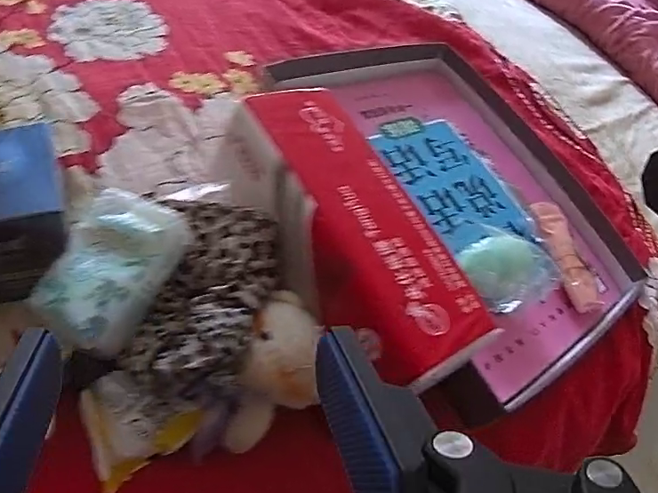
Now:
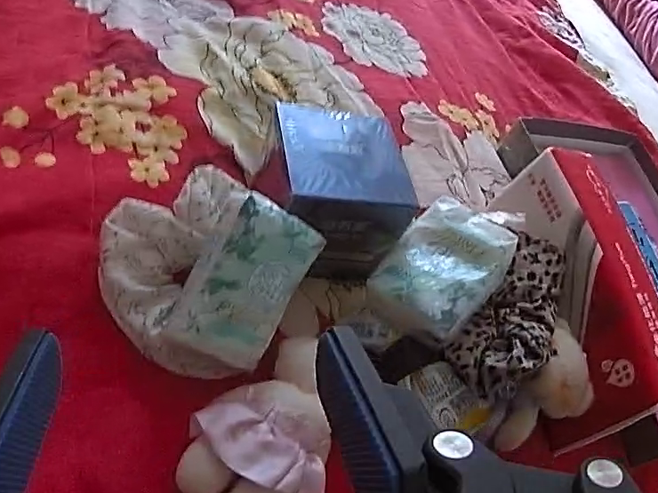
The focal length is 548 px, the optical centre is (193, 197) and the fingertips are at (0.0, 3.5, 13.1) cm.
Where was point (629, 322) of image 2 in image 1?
[364, 280]
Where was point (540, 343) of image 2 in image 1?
[218, 333]
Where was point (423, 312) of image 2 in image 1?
[70, 323]
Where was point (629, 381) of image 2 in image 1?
[379, 352]
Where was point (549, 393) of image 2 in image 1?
[268, 384]
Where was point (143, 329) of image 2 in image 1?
out of view
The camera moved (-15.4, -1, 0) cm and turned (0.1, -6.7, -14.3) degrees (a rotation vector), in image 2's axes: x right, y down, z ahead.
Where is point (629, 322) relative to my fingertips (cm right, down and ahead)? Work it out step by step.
Same point in image 1: (364, 280)
Lens distortion: too large to triangulate
Depth by eye ≈ 22.9 cm
Right of the camera ≈ 24.6 cm
Down from the camera ≈ 7.0 cm
Offset = (right, down, depth) - fingertips = (24.6, 7.0, 22.9) - (0.0, 3.5, 13.1) = (24.6, 3.5, 9.8) cm
Would closing now pinch that exact spot? no
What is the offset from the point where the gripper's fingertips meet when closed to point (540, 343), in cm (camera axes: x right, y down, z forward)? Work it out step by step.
Same point in image 1: (218, 333)
Lens distortion: too large to triangulate
Depth by eye ≈ 23.2 cm
Right of the camera ≈ 17.8 cm
Down from the camera ≈ 7.5 cm
Offset = (right, down, depth) - fingertips = (17.8, 7.5, 23.2) - (0.0, 3.5, 13.1) = (17.8, 4.0, 10.1) cm
Would closing now pinch that exact spot? no
